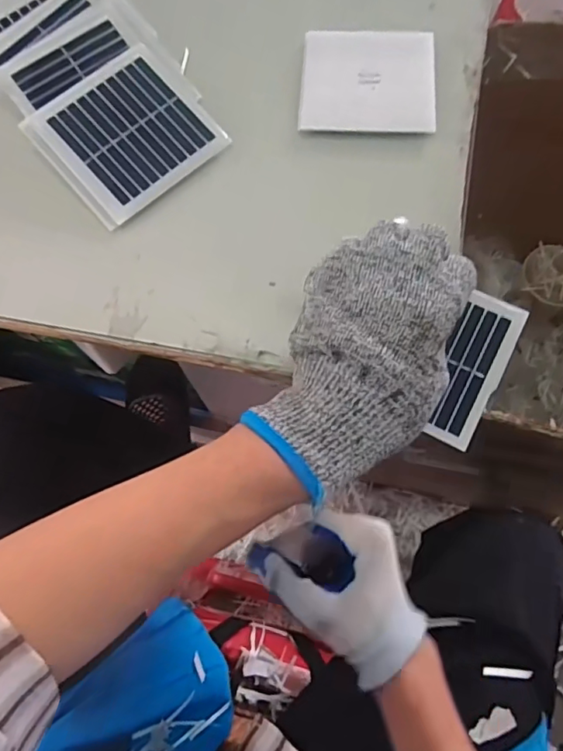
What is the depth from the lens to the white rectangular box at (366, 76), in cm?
37.1
